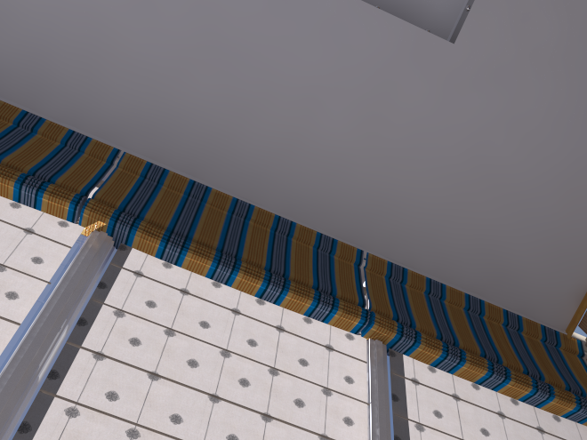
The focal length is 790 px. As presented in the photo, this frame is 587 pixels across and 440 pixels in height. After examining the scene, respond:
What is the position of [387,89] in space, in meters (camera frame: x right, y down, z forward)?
(0.55, -0.76, 4.59)

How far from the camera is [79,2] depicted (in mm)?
4438

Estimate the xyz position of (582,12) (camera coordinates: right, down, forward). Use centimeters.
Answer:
(166, -119, 451)

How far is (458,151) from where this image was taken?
15.4ft

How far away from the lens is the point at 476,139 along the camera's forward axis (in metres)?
4.68

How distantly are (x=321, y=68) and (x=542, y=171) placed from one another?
148 cm

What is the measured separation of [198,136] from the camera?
4.63 metres

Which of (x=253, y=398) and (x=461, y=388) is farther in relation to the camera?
(x=461, y=388)

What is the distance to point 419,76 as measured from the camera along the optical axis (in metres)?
4.58

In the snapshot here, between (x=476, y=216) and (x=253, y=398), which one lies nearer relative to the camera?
(x=253, y=398)

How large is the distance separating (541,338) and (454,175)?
1.15 m

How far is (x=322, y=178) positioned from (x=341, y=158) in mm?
161

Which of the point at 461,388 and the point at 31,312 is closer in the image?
the point at 461,388

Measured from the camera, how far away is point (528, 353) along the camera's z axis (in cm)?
456

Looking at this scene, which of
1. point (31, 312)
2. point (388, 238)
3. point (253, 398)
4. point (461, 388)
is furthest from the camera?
point (31, 312)

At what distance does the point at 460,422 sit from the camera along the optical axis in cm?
383

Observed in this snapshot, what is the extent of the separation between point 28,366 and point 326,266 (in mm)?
1934

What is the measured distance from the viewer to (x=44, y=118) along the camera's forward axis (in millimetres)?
4527

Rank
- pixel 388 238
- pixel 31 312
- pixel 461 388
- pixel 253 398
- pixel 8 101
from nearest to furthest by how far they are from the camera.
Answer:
1. pixel 253 398
2. pixel 461 388
3. pixel 8 101
4. pixel 388 238
5. pixel 31 312

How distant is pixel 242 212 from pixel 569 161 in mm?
1991

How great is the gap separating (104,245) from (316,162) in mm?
1418

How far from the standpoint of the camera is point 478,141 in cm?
468

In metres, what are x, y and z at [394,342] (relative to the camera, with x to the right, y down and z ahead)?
(0.53, 0.64, 4.08)
